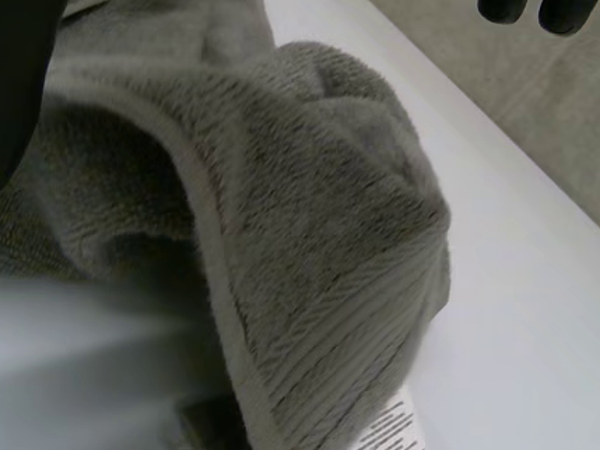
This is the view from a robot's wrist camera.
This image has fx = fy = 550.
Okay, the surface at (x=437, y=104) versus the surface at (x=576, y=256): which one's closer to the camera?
surface at (x=576, y=256)
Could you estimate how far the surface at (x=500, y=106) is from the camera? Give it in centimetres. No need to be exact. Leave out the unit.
76
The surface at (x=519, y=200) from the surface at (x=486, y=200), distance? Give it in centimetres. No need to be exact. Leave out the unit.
8
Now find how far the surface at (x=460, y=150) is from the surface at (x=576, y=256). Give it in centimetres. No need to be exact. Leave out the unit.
17
